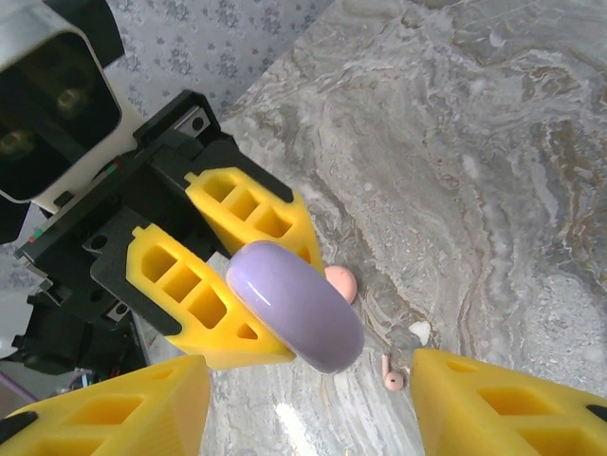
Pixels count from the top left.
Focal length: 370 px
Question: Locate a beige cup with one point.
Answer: no beige cup in this image

